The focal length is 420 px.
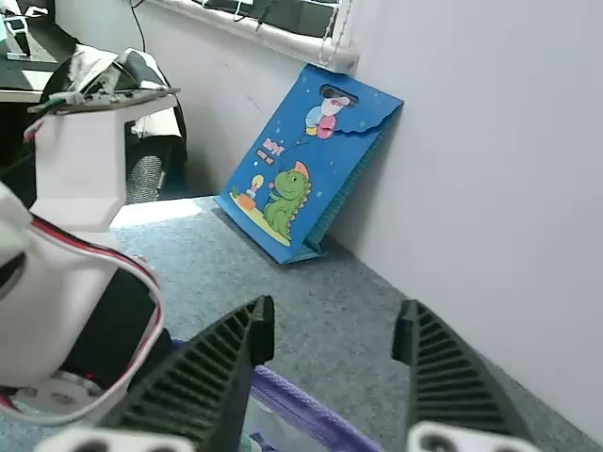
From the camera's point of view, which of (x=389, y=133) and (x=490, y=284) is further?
(x=389, y=133)

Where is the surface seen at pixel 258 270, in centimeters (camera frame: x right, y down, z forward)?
(-6.9, 5.7, 55.2)

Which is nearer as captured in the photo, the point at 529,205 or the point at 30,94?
the point at 529,205

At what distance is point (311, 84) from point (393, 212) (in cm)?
23.1

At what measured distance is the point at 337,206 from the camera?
0.569 m

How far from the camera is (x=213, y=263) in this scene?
1.791 ft

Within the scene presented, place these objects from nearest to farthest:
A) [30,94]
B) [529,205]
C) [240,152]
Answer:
[529,205] → [240,152] → [30,94]

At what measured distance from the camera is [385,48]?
0.555m

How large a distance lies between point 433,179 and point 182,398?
482mm

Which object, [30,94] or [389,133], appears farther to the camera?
[30,94]

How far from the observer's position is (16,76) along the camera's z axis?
1.052 m

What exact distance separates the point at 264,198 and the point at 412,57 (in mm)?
270

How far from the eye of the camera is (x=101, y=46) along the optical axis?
56.42 inches

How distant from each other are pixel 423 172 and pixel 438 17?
0.588 feet

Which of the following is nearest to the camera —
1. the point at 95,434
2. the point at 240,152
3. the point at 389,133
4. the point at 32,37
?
the point at 95,434

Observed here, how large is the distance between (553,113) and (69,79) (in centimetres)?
82.4

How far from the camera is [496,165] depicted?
463 mm

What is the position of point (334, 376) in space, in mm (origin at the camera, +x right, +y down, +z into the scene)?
(22, 150, 426)

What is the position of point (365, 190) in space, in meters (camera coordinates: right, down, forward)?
(0.077, -0.052, 0.609)

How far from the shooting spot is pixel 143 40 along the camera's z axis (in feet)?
3.786

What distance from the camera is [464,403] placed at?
8.3 centimetres

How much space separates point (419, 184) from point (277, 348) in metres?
0.268

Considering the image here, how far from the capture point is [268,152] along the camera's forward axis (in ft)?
2.088
